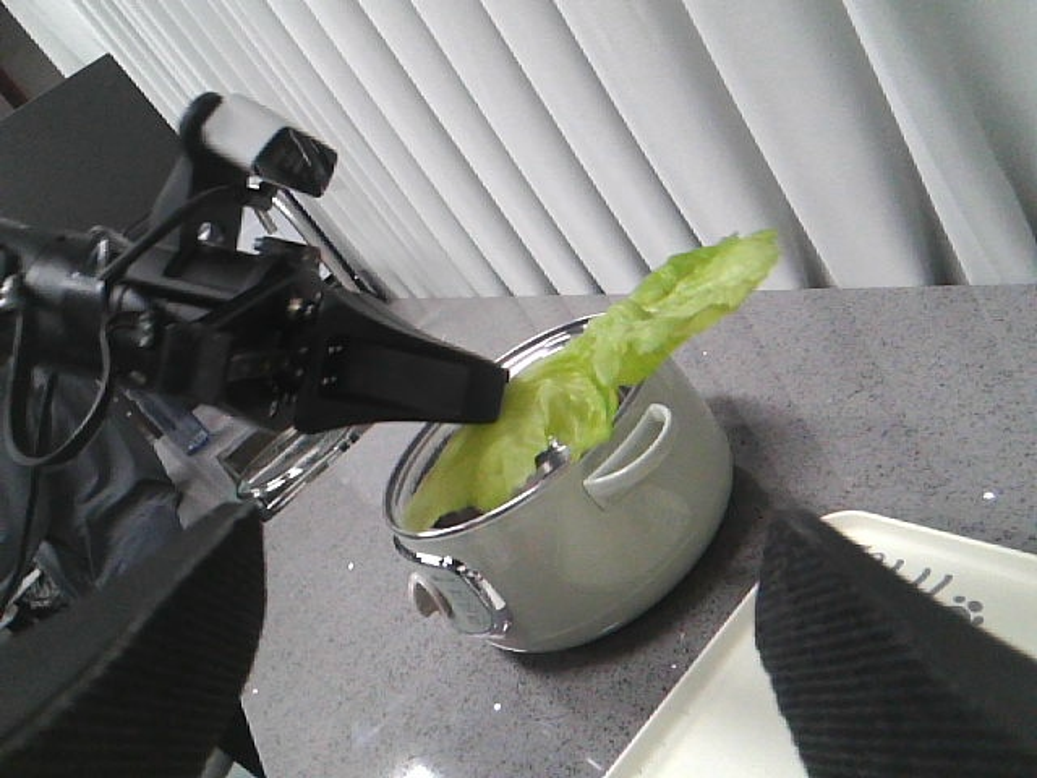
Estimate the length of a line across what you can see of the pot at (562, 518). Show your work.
Actual span ~ 22.7 cm
Edge pixels: (407, 560), (731, 473)
Span in pixels = sqrt((731 - 407)**2 + (560 - 473)**2) = 335 px
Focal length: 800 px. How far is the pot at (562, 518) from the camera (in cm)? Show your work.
Distance = focal length * actual span / span in pixels = 800 * 22.7 / 335 = 54.2 cm
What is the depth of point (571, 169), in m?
0.914
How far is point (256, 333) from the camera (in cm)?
29.7
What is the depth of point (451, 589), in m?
0.537
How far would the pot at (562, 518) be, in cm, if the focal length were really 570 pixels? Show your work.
Distance = focal length * actual span / span in pixels = 570 * 22.7 / 335 = 38.6 cm
